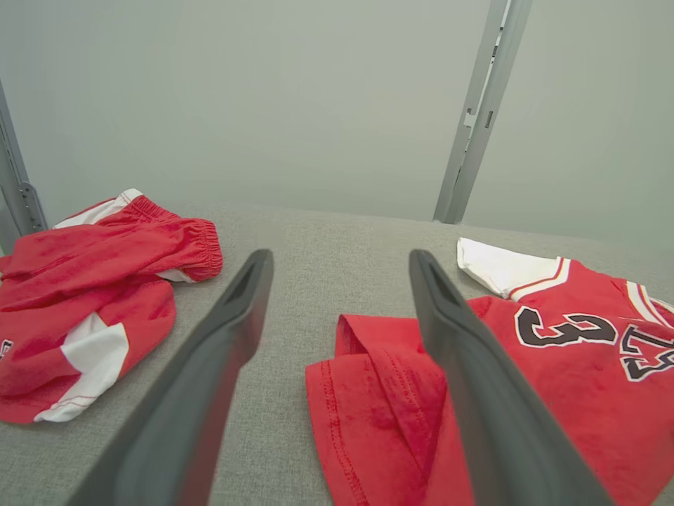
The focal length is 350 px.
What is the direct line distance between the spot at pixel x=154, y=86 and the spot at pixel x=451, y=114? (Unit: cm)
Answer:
The distance is about 60.6 cm.
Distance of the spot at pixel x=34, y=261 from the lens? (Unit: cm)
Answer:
26.9 cm or so.
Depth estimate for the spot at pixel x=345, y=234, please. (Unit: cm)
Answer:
Looks like 43.5 cm.
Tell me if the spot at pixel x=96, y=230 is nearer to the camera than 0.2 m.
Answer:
no
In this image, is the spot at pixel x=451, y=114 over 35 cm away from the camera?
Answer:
yes
